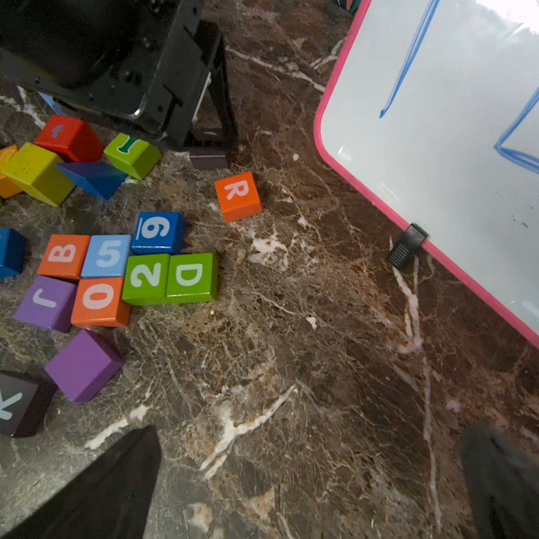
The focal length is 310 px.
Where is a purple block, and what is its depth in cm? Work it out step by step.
Pixel: (83, 367)
Endpoints: (64, 347), (103, 386)
Apparent span = √((103 − 64)² + (386 − 347)²) = 55 px
True span ≈ 3.3 cm
Distance = focal length × true span ÷ apparent span = 310 × 3.3 ÷ 55 = 18.6 cm
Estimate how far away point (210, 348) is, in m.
0.212
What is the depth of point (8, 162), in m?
0.235
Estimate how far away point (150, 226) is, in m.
0.231
